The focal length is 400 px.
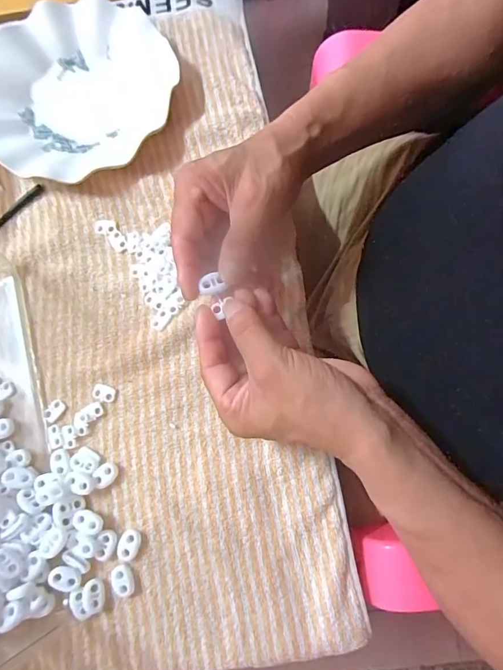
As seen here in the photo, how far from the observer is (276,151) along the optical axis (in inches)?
10.98

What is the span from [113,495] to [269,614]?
0.147m

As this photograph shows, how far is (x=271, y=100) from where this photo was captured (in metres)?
1.170

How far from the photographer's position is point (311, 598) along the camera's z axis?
0.275 meters

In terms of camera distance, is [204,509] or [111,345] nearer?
[204,509]

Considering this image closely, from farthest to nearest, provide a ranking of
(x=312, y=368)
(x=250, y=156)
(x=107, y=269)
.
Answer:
(x=107, y=269) → (x=250, y=156) → (x=312, y=368)

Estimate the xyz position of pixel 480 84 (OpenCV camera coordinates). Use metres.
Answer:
(0.183, -0.198, 0.329)

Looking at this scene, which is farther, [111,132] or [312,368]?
[111,132]

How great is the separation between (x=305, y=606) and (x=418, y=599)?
0.264 ft

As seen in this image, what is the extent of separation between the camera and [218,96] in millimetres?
381

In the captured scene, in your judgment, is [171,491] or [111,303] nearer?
[171,491]

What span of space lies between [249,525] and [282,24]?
4.115 feet

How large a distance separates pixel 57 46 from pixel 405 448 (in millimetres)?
470

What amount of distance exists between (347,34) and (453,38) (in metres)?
0.121

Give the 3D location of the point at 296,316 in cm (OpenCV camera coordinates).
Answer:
(3.7, -1.4, 32.3)

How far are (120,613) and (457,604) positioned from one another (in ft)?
0.766

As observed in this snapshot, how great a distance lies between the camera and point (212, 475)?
301 millimetres

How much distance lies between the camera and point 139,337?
331mm

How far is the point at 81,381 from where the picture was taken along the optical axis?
328 millimetres

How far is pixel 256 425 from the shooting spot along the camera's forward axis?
0.807 feet

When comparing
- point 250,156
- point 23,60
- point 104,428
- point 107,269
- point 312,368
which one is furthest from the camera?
point 23,60

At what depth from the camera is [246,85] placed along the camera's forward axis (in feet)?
1.245

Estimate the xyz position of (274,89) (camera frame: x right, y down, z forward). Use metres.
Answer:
(0.066, -0.678, 1.161)
